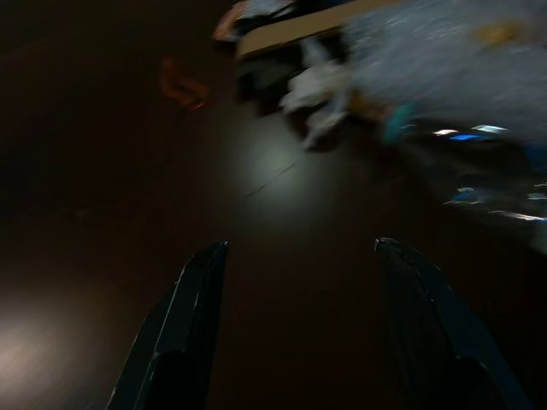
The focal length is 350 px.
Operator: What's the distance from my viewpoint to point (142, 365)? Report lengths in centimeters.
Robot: 6.4 cm
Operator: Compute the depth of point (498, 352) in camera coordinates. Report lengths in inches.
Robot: 2.6 in
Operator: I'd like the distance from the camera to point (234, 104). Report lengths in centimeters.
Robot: 29.9 cm
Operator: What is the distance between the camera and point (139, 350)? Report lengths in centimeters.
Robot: 6.6 cm
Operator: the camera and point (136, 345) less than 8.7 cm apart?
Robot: Yes
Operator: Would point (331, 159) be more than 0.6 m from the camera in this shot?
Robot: No
